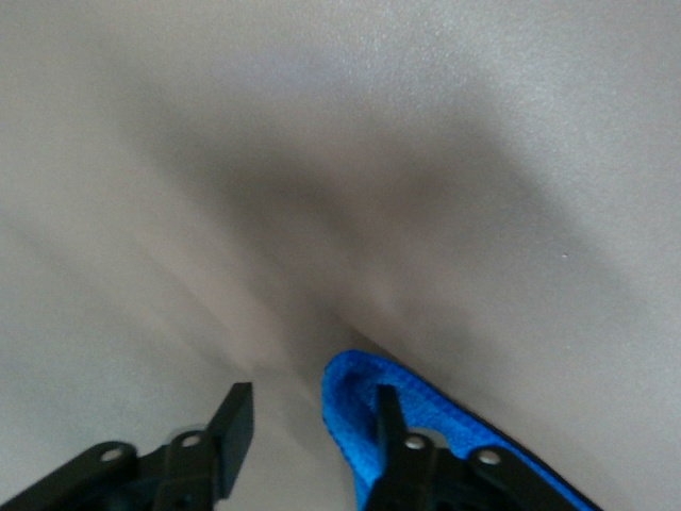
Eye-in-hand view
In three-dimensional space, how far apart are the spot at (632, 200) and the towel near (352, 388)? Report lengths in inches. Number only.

4

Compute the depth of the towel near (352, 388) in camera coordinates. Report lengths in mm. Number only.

147

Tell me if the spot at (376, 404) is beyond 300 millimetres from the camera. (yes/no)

no

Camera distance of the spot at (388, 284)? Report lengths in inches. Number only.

6

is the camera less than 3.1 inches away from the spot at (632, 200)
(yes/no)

no

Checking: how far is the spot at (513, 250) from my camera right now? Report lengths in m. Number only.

0.14

